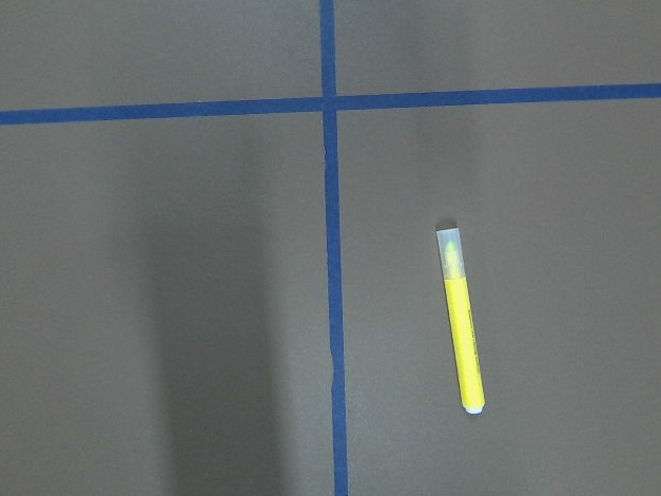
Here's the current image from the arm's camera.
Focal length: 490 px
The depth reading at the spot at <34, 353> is 367 millimeters.
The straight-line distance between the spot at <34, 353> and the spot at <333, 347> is 226 millimeters.
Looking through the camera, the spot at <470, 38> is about 346 millimeters away.
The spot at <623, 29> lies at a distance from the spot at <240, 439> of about 407 millimeters.
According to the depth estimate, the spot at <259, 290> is 360 millimeters from the camera.
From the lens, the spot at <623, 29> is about 343 millimeters away.
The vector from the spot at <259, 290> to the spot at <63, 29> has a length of 238 millimeters.
